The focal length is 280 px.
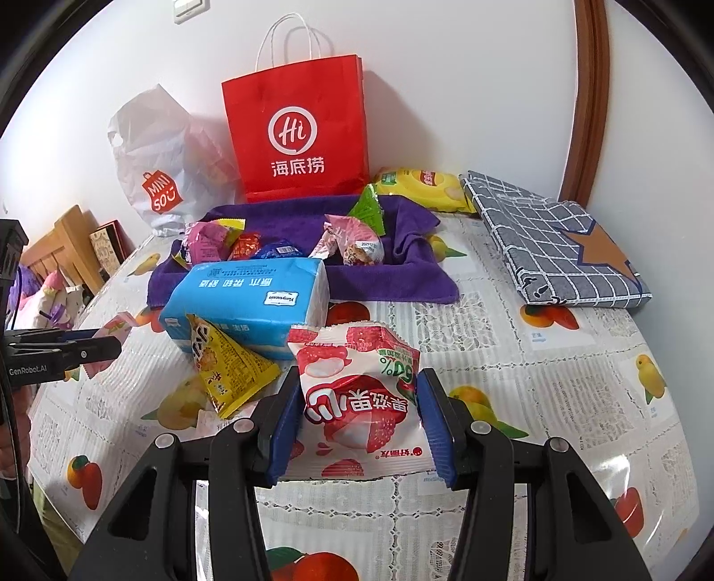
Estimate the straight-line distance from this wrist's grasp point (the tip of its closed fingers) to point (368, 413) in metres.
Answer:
0.036

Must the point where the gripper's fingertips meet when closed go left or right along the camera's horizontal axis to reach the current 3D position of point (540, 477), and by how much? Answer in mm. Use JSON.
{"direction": "right", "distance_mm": 51}

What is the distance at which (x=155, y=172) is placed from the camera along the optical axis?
0.351 metres

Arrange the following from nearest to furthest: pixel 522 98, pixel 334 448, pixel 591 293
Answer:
pixel 334 448 → pixel 591 293 → pixel 522 98

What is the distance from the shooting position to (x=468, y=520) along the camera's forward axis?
0.044m

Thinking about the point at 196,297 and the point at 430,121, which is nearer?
the point at 196,297

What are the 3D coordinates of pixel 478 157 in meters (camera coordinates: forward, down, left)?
(0.468, -0.300, -0.235)

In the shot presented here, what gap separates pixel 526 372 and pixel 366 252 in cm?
19.2

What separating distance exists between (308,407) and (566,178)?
2.214ft

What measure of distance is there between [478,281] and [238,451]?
301 millimetres

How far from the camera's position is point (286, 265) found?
24.4 centimetres

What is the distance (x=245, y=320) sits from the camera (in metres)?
0.203

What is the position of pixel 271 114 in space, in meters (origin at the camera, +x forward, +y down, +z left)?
(0.344, -0.302, 0.145)

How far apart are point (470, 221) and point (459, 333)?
0.244 meters

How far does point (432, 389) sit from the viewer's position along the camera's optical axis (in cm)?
9.4

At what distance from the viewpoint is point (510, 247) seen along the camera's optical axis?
297mm

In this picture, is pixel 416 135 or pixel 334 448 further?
pixel 416 135

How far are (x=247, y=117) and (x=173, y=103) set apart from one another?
17.1cm

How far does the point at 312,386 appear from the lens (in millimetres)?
97

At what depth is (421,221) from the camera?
37.5 cm

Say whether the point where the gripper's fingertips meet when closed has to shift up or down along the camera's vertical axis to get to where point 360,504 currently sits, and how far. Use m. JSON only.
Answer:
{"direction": "down", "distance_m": 0.092}

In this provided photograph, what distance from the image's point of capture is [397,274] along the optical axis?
0.894 ft

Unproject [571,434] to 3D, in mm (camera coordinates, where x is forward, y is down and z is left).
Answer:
(158, 107, -172)

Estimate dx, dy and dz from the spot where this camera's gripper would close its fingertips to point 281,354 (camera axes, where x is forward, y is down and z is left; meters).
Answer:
(0.100, 0.006, 0.072)

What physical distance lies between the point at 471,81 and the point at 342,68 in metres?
0.253

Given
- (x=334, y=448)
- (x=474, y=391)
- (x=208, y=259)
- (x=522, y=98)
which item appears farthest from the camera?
(x=522, y=98)

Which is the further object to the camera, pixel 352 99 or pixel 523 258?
pixel 352 99
